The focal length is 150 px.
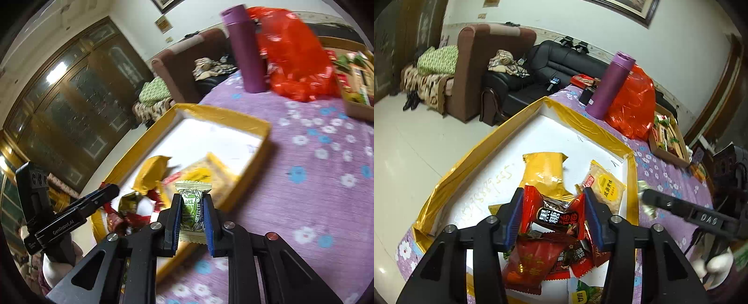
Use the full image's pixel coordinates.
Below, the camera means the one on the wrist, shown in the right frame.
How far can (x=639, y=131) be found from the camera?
0.421 meters

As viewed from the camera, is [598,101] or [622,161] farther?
[598,101]

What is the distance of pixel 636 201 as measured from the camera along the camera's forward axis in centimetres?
20.0

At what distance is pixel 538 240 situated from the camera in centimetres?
10.9

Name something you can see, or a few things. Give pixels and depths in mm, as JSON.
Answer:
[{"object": "pale biscuit packet", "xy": [603, 186], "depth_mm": 206}, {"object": "gold packet", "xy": [545, 172], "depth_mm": 172}, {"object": "red candy", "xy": [553, 216], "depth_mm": 100}, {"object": "yellow box", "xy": [585, 124], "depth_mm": 302}]

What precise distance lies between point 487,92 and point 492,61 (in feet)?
0.924

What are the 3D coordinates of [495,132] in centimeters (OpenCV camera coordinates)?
(-8.1, -2.5, 17.2)

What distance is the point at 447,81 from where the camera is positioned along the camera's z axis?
3.047 ft

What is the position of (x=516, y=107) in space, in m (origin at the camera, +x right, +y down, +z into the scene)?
(-0.340, -0.340, 1.070)

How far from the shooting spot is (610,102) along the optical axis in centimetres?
39.0

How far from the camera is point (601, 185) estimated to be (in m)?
0.204

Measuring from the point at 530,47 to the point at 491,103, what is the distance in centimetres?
85.8

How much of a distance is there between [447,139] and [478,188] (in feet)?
4.030

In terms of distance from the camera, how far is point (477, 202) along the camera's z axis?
0.142 meters

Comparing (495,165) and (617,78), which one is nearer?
(495,165)

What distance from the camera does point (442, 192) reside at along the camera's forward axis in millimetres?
104

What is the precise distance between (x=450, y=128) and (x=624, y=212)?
145.6 cm

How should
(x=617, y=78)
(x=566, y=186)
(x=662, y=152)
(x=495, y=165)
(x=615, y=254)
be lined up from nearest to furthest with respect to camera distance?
(x=615, y=254), (x=495, y=165), (x=566, y=186), (x=617, y=78), (x=662, y=152)
